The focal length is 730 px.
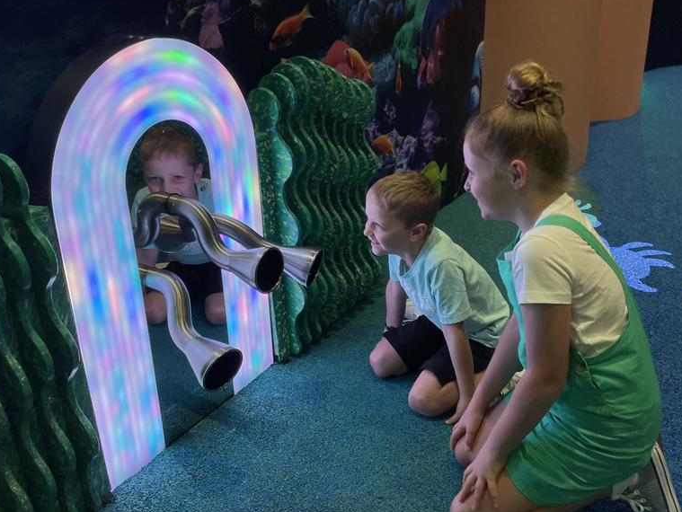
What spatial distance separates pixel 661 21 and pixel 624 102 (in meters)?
2.52

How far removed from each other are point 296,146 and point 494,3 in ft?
6.58

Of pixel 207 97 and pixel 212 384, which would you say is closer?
pixel 212 384

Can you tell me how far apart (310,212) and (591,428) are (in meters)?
1.00

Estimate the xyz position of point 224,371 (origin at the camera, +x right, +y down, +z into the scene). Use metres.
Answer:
(-0.22, 0.22, 1.41)

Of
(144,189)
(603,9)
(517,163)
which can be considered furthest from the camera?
(603,9)

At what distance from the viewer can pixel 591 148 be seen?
14.6 feet

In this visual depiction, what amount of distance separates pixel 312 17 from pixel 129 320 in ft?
3.99

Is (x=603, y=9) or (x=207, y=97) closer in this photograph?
(x=207, y=97)

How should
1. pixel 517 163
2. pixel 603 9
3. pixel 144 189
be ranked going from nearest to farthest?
1. pixel 517 163
2. pixel 144 189
3. pixel 603 9

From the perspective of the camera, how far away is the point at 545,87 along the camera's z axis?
53.0 inches

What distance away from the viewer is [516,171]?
136 cm

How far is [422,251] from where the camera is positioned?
6.23ft

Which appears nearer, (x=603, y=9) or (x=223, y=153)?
(x=223, y=153)

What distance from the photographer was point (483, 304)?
1944mm

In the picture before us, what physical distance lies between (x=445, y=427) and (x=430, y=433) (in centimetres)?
5

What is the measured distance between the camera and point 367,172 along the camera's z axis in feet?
7.67

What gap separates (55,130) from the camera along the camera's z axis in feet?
4.53

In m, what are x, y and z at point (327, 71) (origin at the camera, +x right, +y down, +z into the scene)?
(-0.04, -0.54, 2.12)

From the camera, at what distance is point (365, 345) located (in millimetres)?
2268

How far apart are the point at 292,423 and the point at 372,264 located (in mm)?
770

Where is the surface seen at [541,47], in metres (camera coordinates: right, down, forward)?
(0.99, -1.03, 3.56)

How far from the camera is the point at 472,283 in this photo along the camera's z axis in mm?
1897
